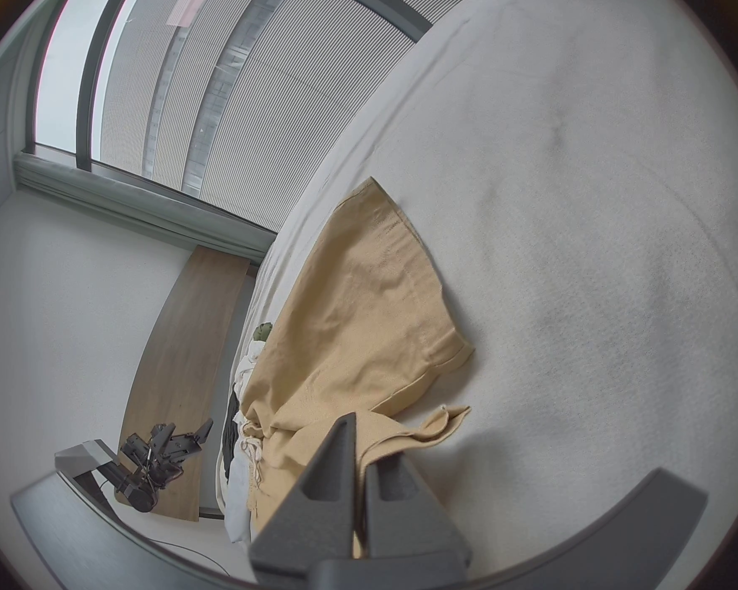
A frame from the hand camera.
Operator: Between the spot at (528, 354) and the spot at (511, 201), what's the distance, in inches? Tell me briefly.
Robot: Best guess: 3.7 in.
Operator: At what distance from the camera does the spot at (467, 115) appear, in inches? Tell me briefly.
Robot: Depth: 7.2 in.
Operator: Who is nearer to the camera, the spot at (542, 246) or the spot at (225, 275)? Answer in a sentence.
Robot: That's the spot at (542, 246).
Operator: I'm trying to figure out if the spot at (528, 354) or the spot at (511, 201) is closer to the camera. Which? Answer in a sentence.
Robot: It's the spot at (528, 354).
Operator: distance from camera to the spot at (474, 121), in inches? Tell me briefly.
Robot: Roughly 6.7 in from the viewpoint.
Operator: Looking at this photo, what's the depth of the spot at (175, 195), in inches? Answer in a sentence.
Robot: Its depth is about 38.9 in.
